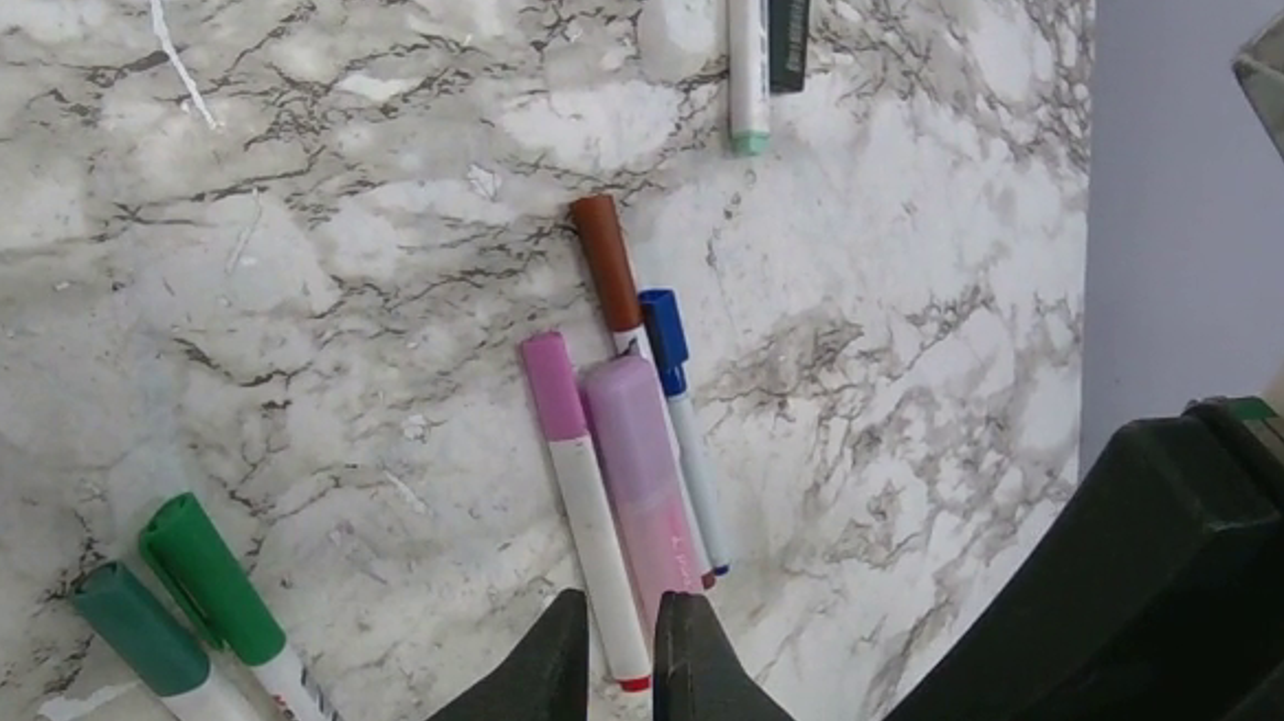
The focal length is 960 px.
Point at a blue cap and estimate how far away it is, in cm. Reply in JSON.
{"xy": [654, 300], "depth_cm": 29.5}
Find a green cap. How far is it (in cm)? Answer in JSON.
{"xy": [187, 557], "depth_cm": 19.8}
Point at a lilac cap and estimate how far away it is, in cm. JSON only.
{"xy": [544, 350], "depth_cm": 26.9}
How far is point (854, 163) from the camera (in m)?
0.39
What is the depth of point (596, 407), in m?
0.28
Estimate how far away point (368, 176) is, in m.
0.23
